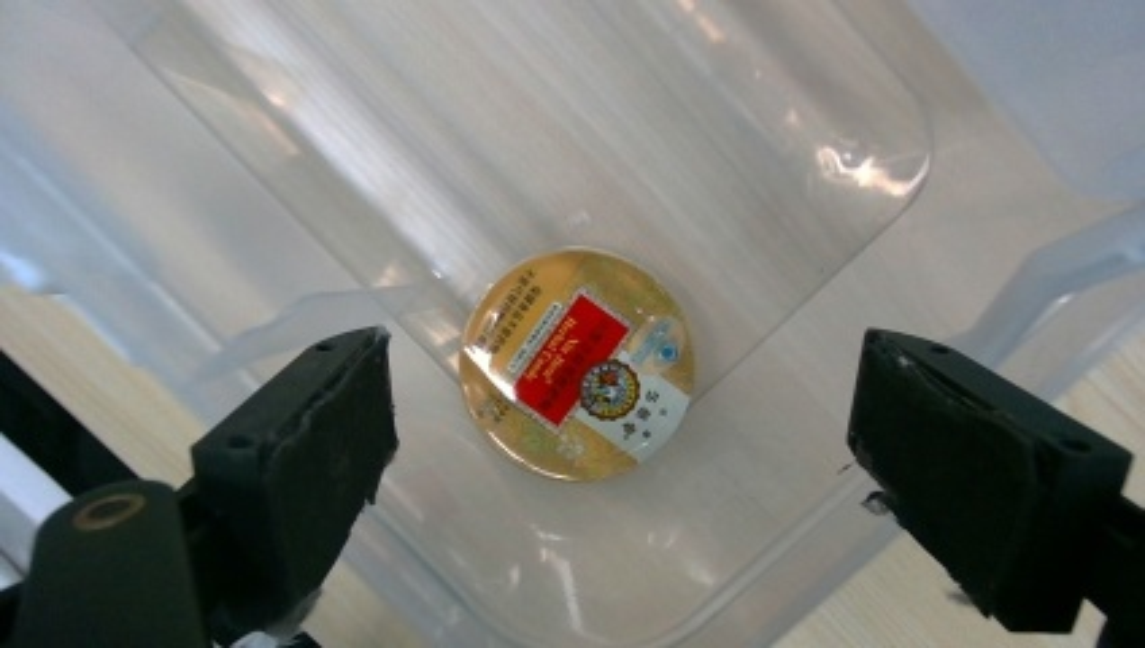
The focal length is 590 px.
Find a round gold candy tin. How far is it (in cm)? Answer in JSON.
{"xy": [579, 363], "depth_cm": 16.9}
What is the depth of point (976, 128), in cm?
19.2
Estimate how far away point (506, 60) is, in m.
0.189
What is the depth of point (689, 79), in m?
0.190
